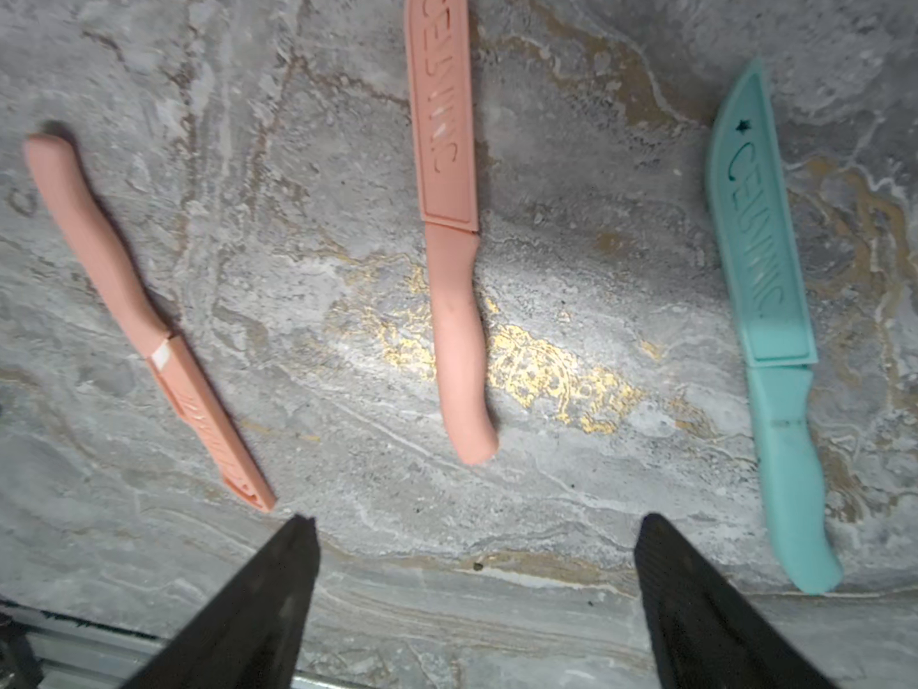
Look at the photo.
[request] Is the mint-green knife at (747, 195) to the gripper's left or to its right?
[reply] right
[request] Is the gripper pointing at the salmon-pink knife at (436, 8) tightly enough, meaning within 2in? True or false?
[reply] false
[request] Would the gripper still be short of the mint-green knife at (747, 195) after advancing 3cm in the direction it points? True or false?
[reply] true
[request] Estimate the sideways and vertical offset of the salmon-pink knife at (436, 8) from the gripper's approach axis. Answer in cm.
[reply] left: 1.4cm, up: 10.2cm
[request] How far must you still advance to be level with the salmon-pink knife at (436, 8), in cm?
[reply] 8.6cm
